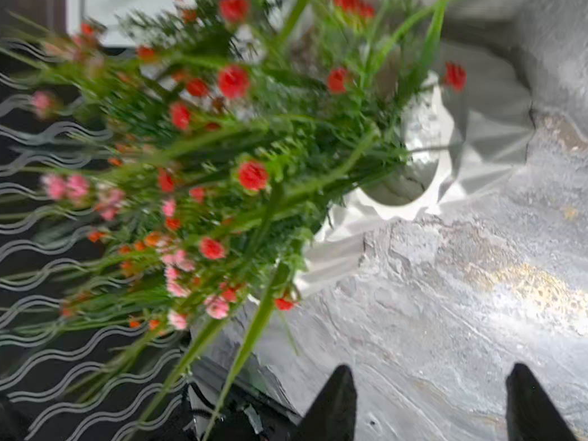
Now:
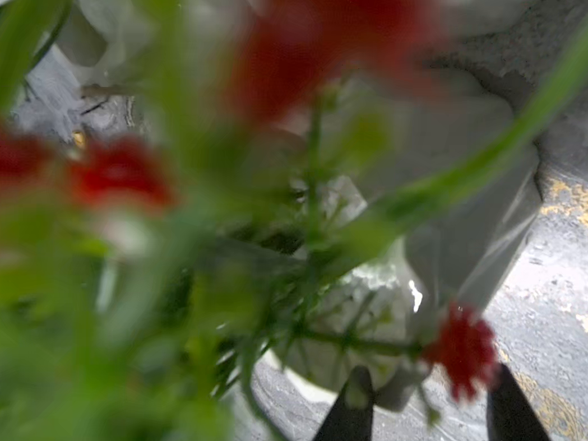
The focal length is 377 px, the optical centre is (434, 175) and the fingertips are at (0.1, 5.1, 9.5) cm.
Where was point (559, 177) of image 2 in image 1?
[544, 110]
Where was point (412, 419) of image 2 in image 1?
[447, 321]
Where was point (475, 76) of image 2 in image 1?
[493, 51]
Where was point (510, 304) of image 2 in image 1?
[517, 207]
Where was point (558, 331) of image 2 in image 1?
[548, 222]
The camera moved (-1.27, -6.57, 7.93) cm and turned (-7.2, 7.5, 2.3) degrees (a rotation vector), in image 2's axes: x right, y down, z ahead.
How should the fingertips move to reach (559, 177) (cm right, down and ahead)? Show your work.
Match in image 1: (544, 110)
Lens distortion: small
Corrected for the turn = (544, 110) rotated by (7.2, -7.5, -2.3) degrees = (491, 59)
Shift in y = 59 - 177 = -118 px
Pixels from centre = 59 - 175 = -116 px
Depth = (focal length · move down - pixels from centre · move ahead) / shift = (377 · (-6.57) - (-116) · 7.93) / (-118) = (-2476.89 - (-919.88)) / (-118) = -1557.01 / (-118) = 13.2 cm
Right of the camera = (x - centre x) · depth / focal length = (559 - 434) · 13.2 / 377 = 4.4 cm
Down from the camera = (y - centre y) · depth / focal length = (177 - 175) · 13.2 / 377 = 0.1 cm
From the fingertips = (right, down, depth) - fingertips = (4.4, 0.1, 13.2) - (0.1, 5.1, 9.5) = (4.3, -5.0, 3.7) cm
Between the fingers? no
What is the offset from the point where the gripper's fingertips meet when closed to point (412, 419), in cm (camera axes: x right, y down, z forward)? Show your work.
Match in image 1: (447, 321)
Lens distortion: small
Corrected for the turn = (447, 321) rotated by (7.2, -7.5, -2.3) degrees = (403, 269)
Shift in y = 269 - 419 = -150 px
Pixels from centre = 269 - 175 = 94 px
Depth = (focal length · move down - pixels from centre · move ahead) / shift = (377 · (-6.57) - 94 · 7.93) / (-150) = (-2476.89 - 745.42) / (-150) = -3222.31 / (-150) = 21.5 cm
Right of the camera ≈ -1.3 cm
Down from the camera ≈ 13.0 cm
From the fingertips = (right, down, depth) - fingertips = (-1.3, 13.0, 21.5) - (0.1, 5.1, 9.5) = (-1.4, 7.9, 12.0) cm
Between the fingers? no
